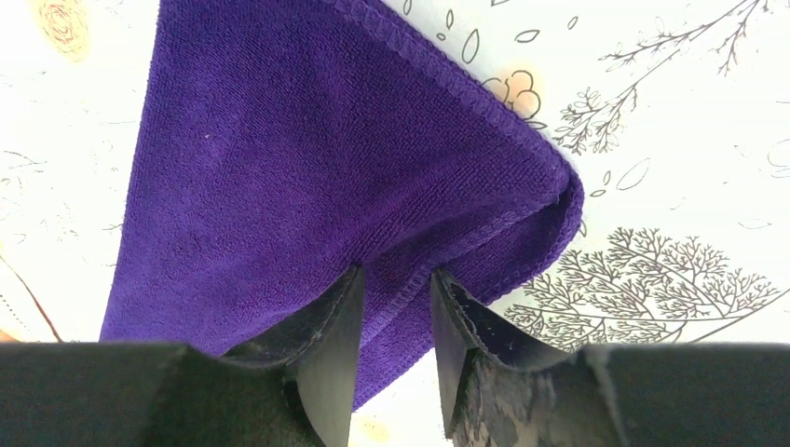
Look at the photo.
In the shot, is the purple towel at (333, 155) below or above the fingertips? above
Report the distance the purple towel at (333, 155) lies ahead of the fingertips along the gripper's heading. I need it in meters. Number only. 0.027
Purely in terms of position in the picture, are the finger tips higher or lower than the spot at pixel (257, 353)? higher
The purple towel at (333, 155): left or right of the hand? left
